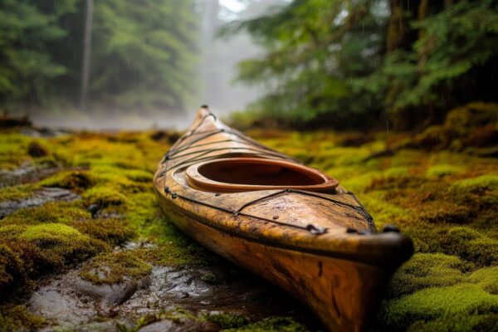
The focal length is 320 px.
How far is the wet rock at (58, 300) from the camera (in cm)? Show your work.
Endpoints: (36, 291), (86, 321)
True span ≈ 33.4 cm
Apparent span = √((86 - 36)² + (321 - 291)²) = 58 px
Distance from the camera = focal length × true span / apparent span = 320 × 33.4 / 58 = 184.3 cm
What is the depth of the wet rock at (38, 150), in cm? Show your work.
Endpoints: (27, 151), (47, 151)
True span ≈ 36.8 cm
Apparent span = 47 - 27 = 20 px
Distance from the camera = focal length × true span / apparent span = 320 × 36.8 / 20 = 588.8 cm
